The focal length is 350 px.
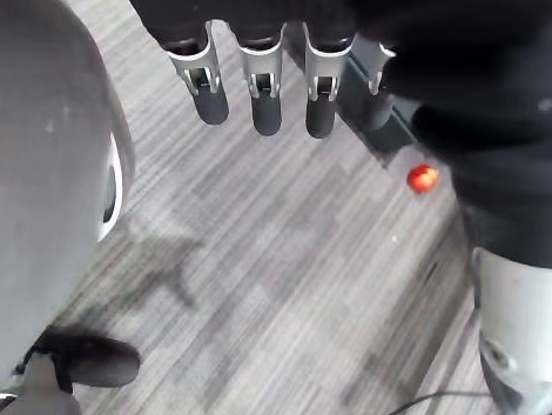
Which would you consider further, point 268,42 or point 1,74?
point 268,42

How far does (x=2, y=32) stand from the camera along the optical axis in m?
0.099

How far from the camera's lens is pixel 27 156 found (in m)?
0.103

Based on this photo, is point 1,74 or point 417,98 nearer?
point 417,98

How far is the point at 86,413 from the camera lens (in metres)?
0.473

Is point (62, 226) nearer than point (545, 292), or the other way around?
point (545, 292)

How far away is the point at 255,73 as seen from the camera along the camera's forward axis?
14.9 cm

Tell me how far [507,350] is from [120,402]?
1.715 feet

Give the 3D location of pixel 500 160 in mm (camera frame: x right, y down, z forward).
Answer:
(42, -9, 63)

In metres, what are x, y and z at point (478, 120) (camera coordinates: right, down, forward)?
(0.036, -0.015, 0.061)

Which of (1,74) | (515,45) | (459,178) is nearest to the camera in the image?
(515,45)

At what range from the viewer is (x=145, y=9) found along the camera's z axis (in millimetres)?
88

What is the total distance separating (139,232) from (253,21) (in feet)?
1.525

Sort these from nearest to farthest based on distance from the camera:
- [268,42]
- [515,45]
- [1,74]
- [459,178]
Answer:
[515,45] < [459,178] < [1,74] < [268,42]

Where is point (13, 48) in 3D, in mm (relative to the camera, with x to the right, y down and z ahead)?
(-69, -42, 101)

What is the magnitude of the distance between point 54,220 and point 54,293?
26mm

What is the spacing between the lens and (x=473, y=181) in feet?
0.234

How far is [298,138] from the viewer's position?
59.8 centimetres

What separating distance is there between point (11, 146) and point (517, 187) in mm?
120

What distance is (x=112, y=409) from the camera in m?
0.481

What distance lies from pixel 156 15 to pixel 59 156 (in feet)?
0.176

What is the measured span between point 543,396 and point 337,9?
12.0cm

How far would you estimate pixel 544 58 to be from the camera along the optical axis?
56 mm
